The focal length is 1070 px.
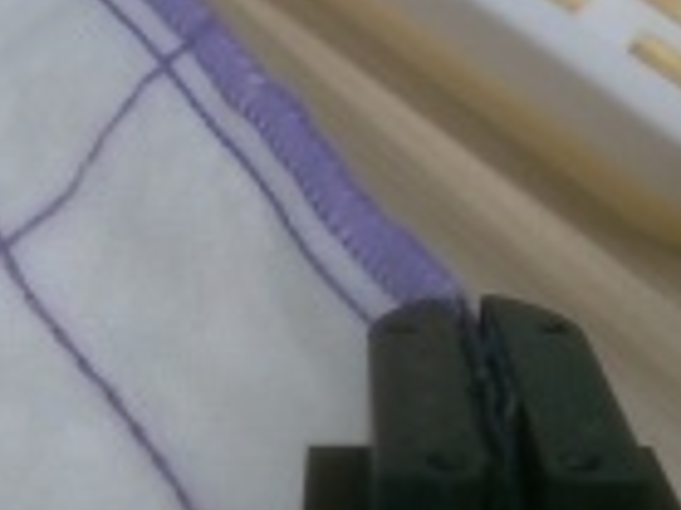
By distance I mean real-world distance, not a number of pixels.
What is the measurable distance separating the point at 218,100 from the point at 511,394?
99mm

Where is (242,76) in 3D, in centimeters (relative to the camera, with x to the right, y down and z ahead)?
(-1.6, -2.9, 17.7)

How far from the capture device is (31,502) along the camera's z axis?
0.490 ft

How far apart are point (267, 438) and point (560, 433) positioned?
0.076 metres

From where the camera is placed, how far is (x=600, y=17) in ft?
0.536

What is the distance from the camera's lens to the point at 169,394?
0.155 m

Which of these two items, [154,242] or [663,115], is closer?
[663,115]

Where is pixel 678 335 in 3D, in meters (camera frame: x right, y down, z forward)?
(0.049, 0.012, 0.153)

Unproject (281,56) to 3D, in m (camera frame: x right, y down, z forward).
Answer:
(-0.010, -0.033, 0.179)

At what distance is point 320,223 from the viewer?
0.540ft

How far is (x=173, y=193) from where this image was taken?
0.555 ft

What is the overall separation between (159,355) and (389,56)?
0.062m

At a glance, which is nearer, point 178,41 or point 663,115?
point 663,115

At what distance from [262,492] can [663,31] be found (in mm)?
91

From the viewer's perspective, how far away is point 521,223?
0.163 meters

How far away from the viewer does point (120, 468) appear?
0.494 feet

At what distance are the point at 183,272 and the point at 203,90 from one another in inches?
1.28

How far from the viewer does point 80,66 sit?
0.593 ft

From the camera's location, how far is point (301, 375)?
15.4 centimetres

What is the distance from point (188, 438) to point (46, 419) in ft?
0.070
